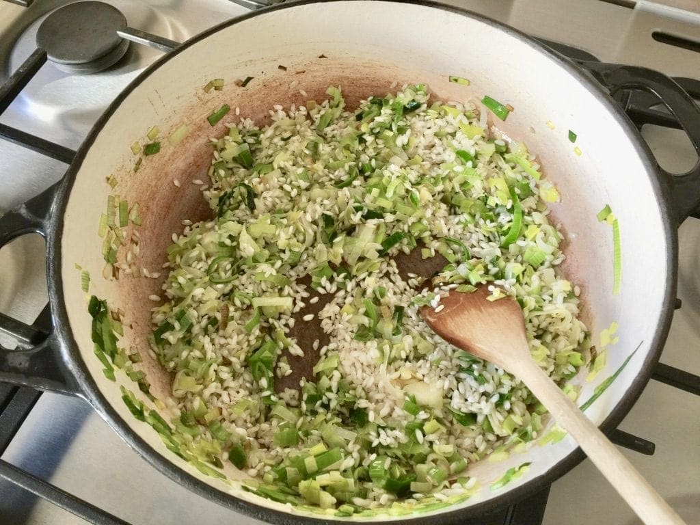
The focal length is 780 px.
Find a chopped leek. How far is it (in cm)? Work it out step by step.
Location: (616, 258)
Edges: (616, 219), (616, 294)
Span in pixels = 294 - 219 = 75 px
True span ≈ 3.6 cm
Depth = focal length · true span / span in pixels = 780 · 3.6 / 75 = 37.4 cm
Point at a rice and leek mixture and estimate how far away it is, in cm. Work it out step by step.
Location: (370, 312)
Edges: (264, 494), (461, 106)
Span in pixels = √((461 - 264)² + (494 - 106)²) = 435 px
True span ≈ 22.2 cm
Depth = focal length · true span / span in pixels = 780 · 22.2 / 435 = 39.8 cm
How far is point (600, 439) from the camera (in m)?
0.297
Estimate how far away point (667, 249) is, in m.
0.332
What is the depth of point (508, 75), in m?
0.406
